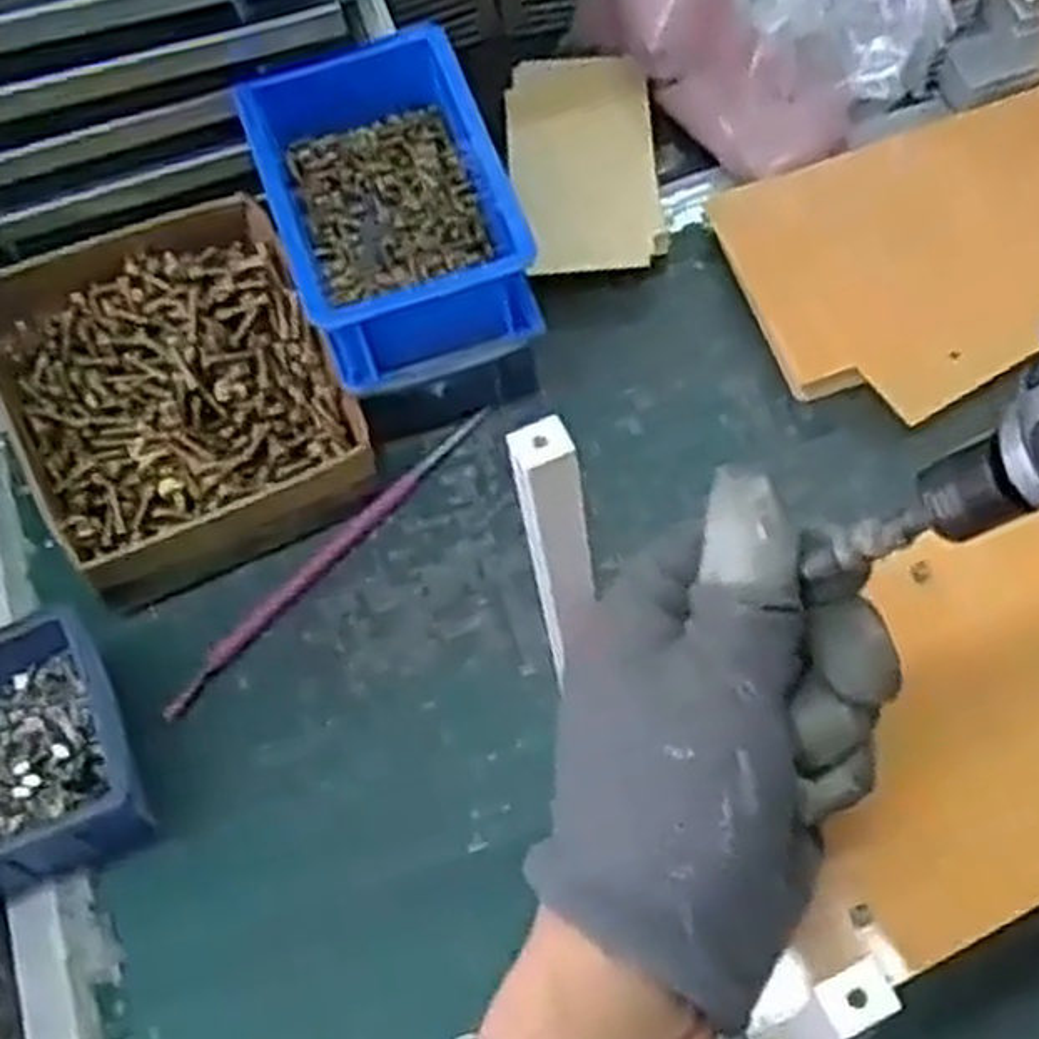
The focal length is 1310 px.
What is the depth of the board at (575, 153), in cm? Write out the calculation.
Edges: (583, 57), (583, 273)
True size ~ 11.1 cm
Size in pixels = 273 - 57 = 216 px
Distance = focal length * true size / size in pixels = 1310 * 11.1 / 216 = 67.3 cm
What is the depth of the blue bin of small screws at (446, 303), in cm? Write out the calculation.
Edges: (343, 54), (451, 372)
True size ~ 15.0 cm
Size in pixels = sqrt((451 - 343)**2 + (372 - 54)**2) = 336 px
Distance = focal length * true size / size in pixels = 1310 * 15.0 / 336 = 58.5 cm
